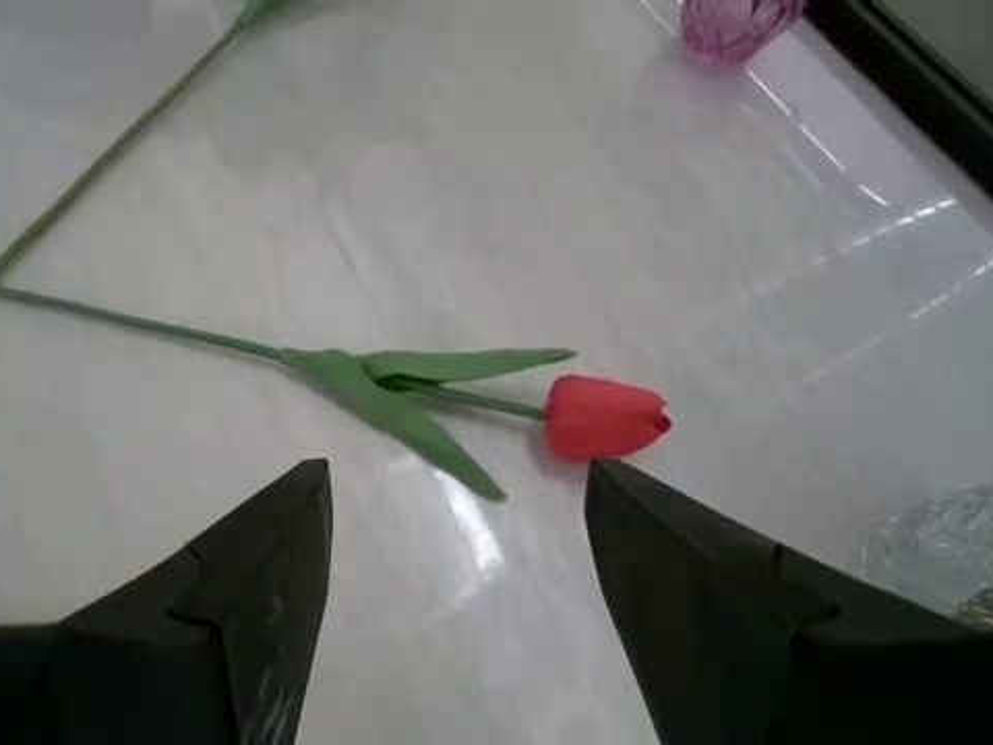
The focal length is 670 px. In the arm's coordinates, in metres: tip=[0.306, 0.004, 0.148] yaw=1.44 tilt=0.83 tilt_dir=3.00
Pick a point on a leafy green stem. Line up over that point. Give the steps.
Leafy green stem: pixel (363, 388)
Going straight down, the gripper lands at: (425, 613)
Gap right in the image ≈ -0.023 m
Gap up in the image ≈ 0.086 m
Image right, in the arm's axes = (cos(yaw), sin(yaw)) = (cos(1.44), sin(1.44)) = (0.130, 0.991)
Image up, in the arm's axes = (-sin(yaw), cos(yaw)) = (-0.991, 0.130)
Move = gap right × image right + gap up × image up = -0.023 × (0.130, 0.991) + 0.086 × (-0.991, 0.130) = (-0.088, -0.012) m
New position = tip + move = (0.306, 0.004) + (-0.088, -0.012) = (0.218, -0.008) m
Distance to move = √((-0.088)² + (-0.012)²) = 0.089 m
Lined up before the move (within 0.02 m)? 0.089 ≥ 0.02, so no
